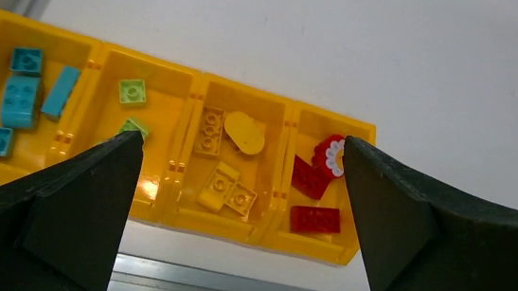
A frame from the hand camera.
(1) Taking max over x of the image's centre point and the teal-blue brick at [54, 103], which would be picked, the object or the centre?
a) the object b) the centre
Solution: b
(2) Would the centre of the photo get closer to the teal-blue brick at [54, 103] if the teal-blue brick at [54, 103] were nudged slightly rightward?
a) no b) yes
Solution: b
